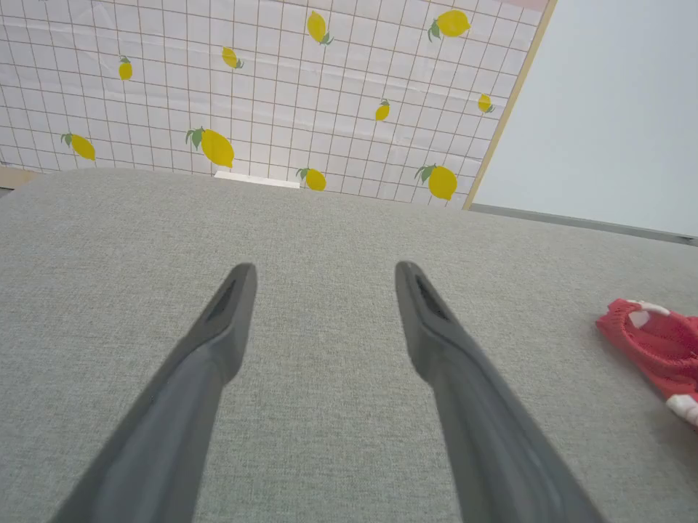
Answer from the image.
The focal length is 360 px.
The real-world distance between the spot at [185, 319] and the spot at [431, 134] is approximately eighty-one centimetres.
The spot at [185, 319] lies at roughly twenty-two centimetres from the camera.
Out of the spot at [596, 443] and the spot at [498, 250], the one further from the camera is the spot at [498, 250].
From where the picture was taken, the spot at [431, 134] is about eighty-nine centimetres away.
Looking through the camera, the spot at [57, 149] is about eighty-one centimetres away.
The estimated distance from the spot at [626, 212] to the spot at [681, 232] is twenty-seven centimetres.
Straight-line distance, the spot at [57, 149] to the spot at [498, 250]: one hundred three centimetres.
